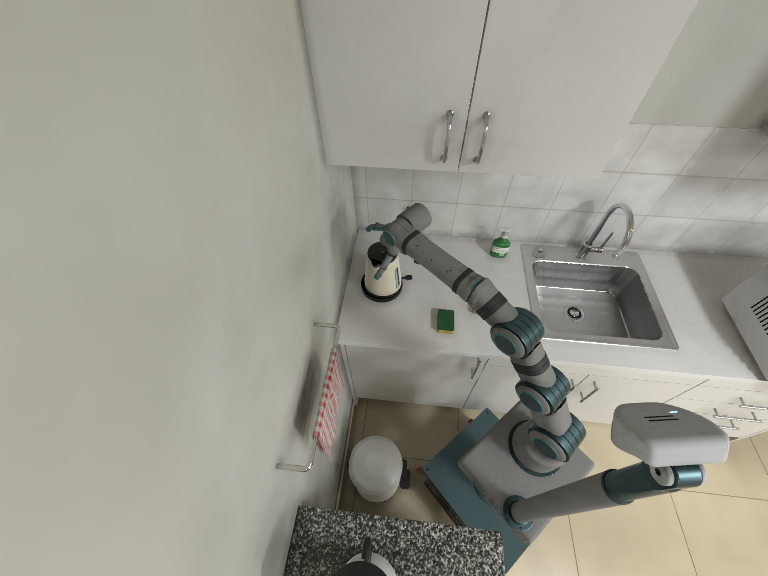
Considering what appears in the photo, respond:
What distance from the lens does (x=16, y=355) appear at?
0.261 m

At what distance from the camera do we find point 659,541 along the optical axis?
67.80 inches

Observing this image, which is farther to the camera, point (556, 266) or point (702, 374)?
point (556, 266)

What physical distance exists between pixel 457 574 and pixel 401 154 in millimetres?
1194

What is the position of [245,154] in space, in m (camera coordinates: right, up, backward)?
(-0.228, 0.220, -0.578)

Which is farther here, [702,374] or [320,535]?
[702,374]

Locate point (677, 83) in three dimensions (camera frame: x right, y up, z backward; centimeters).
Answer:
(91.0, 63.4, -108.8)

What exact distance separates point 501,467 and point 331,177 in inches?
42.54

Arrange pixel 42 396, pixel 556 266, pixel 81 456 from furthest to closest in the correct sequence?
pixel 556 266 > pixel 81 456 > pixel 42 396

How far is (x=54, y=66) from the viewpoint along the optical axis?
0.890 ft

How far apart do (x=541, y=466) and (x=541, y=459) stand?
0.027 metres

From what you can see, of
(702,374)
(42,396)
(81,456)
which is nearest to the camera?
(42,396)

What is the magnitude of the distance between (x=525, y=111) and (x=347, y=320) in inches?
37.11

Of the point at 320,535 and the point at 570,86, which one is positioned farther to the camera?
the point at 320,535

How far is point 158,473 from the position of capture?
1.407 feet

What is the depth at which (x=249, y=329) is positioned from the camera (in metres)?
0.645

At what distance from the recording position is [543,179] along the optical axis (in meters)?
1.406

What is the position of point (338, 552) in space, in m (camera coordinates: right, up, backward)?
(-0.131, -0.759, -1.007)

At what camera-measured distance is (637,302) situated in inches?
60.70

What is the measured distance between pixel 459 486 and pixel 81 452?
5.314ft

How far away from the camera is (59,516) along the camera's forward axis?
305 millimetres

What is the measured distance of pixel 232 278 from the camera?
22.38 inches

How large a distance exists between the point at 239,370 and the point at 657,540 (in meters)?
2.231
